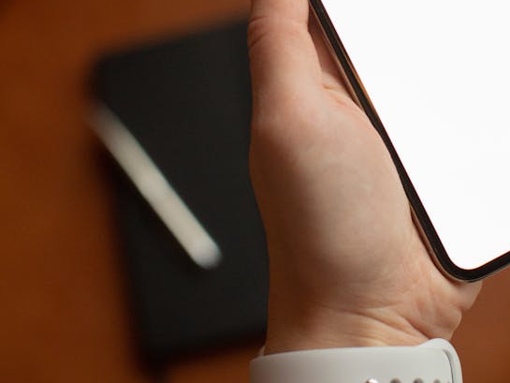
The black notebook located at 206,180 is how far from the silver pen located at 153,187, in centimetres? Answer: 3.4 cm
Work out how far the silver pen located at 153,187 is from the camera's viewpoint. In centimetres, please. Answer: 96.5 cm
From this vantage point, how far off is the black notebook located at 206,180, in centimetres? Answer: 97.0 cm
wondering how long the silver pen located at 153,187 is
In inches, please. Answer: 5.0 in
